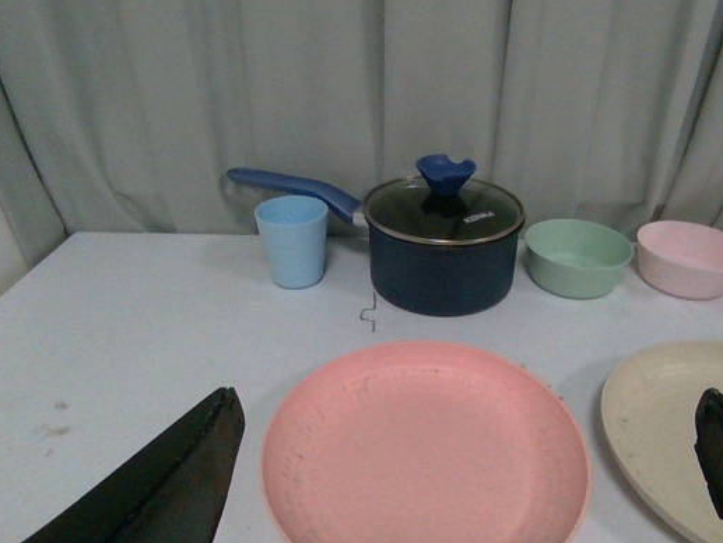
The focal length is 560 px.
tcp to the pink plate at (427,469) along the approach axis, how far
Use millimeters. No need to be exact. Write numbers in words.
Two hundred five millimetres
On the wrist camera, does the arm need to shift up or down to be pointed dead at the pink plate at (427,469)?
Down
